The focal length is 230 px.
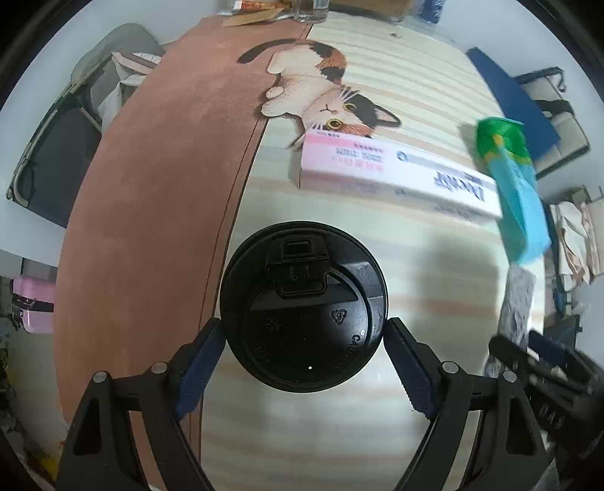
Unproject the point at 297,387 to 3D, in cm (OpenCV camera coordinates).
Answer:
(-0.3, 6.3, 10.0)

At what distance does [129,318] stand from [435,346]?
13.64 inches

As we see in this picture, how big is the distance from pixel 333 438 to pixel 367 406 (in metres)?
0.051

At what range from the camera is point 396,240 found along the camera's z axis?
0.238 m

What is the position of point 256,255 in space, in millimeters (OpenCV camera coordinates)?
(-21, -1, 101)

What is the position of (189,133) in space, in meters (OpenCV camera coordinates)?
(-0.161, -0.174, 0.264)

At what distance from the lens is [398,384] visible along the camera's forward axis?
7.99 inches

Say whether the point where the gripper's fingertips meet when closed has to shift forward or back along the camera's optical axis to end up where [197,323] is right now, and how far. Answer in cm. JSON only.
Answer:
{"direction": "forward", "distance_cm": 7.9}

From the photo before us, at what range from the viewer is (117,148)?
0.259 metres

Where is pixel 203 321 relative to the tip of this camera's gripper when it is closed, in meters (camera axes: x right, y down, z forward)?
(-0.101, 0.030, 0.080)

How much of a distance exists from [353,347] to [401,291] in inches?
5.89

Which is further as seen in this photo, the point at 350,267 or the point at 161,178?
the point at 161,178

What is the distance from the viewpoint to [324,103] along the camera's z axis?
282 millimetres

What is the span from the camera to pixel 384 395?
20.0 cm

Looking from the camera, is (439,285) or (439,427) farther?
(439,285)

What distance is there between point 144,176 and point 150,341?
0.693 feet

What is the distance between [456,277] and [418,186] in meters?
0.116

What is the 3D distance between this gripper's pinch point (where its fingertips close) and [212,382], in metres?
0.146

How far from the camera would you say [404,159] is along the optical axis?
0.749 ft

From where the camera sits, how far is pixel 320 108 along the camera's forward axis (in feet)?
0.914

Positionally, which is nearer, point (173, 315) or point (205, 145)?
point (173, 315)

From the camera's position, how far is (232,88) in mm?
287

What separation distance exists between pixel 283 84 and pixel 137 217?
0.290 metres

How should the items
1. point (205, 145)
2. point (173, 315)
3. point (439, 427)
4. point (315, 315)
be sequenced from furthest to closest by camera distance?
point (205, 145) > point (173, 315) > point (315, 315) > point (439, 427)

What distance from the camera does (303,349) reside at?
0.098 metres

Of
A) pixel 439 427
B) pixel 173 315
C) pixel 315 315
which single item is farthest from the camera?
pixel 173 315

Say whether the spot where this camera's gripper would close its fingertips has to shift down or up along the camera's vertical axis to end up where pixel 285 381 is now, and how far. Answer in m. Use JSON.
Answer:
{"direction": "down", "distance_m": 0.025}
